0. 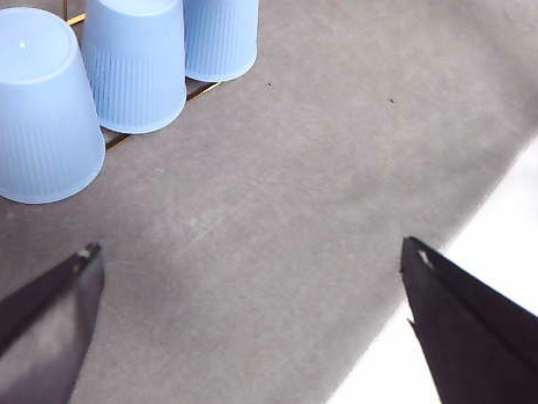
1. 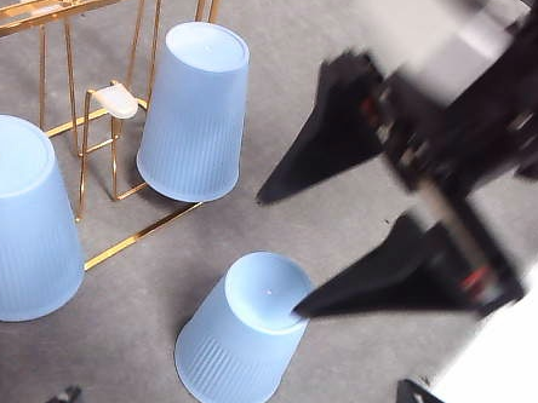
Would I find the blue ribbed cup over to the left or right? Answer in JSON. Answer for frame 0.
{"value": "left"}
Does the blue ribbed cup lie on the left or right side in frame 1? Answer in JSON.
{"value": "left"}
